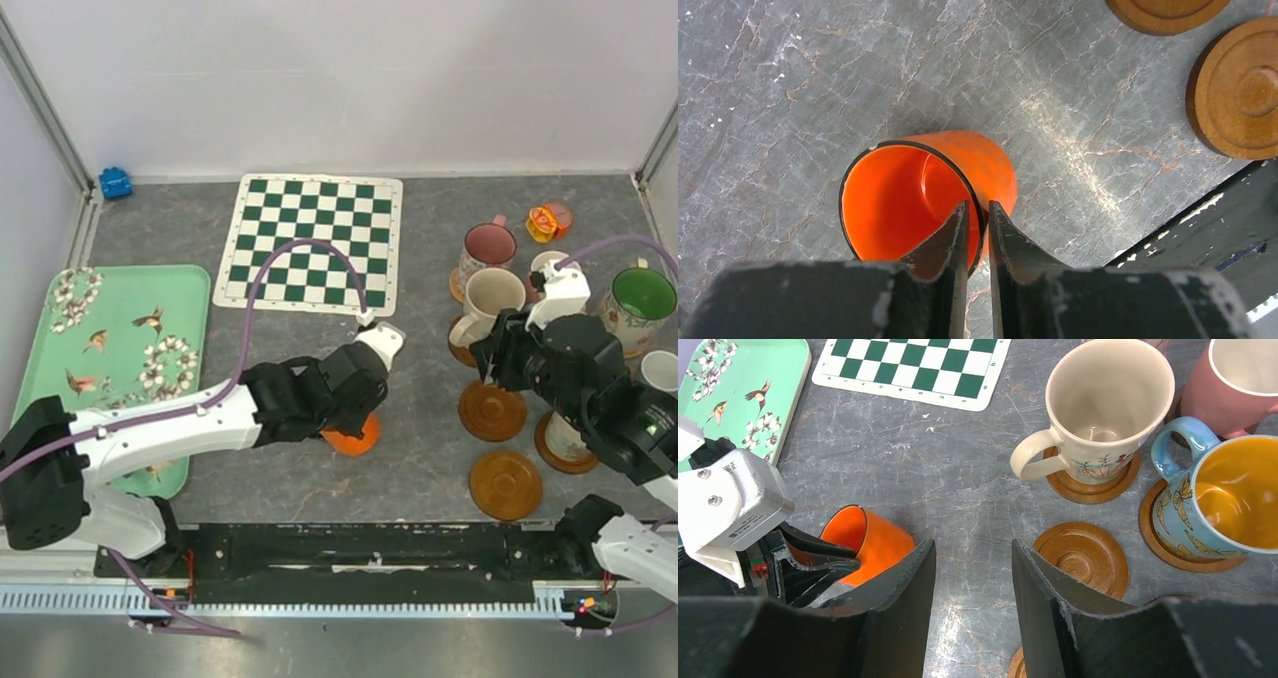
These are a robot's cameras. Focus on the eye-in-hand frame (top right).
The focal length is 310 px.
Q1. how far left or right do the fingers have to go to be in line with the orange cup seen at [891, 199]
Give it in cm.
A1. Just about 5.7 cm to the left.

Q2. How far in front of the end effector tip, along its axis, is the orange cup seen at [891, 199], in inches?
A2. Close to 1.2 in.

